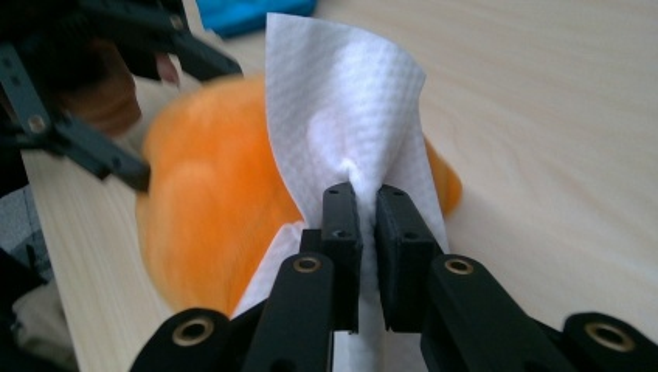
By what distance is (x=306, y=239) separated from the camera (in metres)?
0.085

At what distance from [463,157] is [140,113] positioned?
20.5 cm

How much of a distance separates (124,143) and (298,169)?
9.69 inches

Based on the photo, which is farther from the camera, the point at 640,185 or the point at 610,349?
the point at 640,185

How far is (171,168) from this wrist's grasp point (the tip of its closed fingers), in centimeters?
7.0

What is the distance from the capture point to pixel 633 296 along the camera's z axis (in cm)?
13.8

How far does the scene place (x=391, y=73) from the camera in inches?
3.98

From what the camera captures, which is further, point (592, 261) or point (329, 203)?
point (592, 261)

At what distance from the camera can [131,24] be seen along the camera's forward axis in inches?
6.33

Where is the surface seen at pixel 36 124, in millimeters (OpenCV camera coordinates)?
(-112, -24, 129)

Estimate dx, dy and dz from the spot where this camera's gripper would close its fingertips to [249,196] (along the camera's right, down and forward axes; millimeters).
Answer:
(-36, -5, 3)

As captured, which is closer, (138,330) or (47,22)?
(47,22)

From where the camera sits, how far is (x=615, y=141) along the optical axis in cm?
17.7

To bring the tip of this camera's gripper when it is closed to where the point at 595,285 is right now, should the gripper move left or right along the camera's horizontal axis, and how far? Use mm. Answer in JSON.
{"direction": "right", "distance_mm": 106}

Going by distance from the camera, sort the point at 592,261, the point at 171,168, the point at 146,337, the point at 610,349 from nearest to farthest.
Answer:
the point at 610,349 < the point at 171,168 < the point at 592,261 < the point at 146,337

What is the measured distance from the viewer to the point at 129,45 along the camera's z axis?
0.171 meters

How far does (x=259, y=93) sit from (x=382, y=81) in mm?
50

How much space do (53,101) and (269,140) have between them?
10.7 centimetres

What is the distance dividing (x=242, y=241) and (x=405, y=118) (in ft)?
0.207

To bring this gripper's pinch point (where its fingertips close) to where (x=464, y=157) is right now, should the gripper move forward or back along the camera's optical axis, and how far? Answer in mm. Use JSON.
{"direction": "forward", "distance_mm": 83}

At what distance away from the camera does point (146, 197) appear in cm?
13.4

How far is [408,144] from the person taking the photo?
0.396 ft

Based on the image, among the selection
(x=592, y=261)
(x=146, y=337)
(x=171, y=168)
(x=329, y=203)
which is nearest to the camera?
(x=329, y=203)

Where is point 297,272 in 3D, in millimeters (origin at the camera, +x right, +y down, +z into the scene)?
(-6, 17, 66)

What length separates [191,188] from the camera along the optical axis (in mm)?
119

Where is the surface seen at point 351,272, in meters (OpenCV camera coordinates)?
(0.005, 0.019, 0.074)

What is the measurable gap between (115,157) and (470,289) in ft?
0.429
